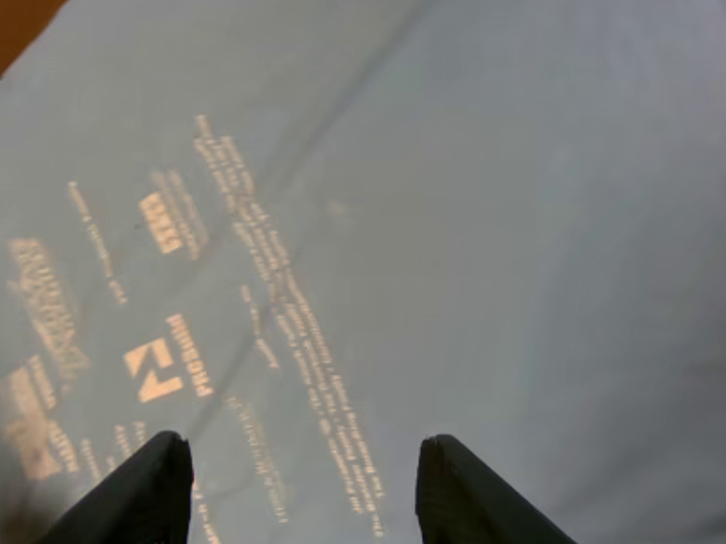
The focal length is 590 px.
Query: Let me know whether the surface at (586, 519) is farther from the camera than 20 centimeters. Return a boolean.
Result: true
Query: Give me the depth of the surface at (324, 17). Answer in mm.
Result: 307 millimeters
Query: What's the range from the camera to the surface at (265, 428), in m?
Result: 0.356 meters
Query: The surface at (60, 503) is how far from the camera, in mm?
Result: 448 millimeters
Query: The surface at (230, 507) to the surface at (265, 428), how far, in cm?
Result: 6.5 centimeters
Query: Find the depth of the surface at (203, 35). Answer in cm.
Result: 34.0 centimeters
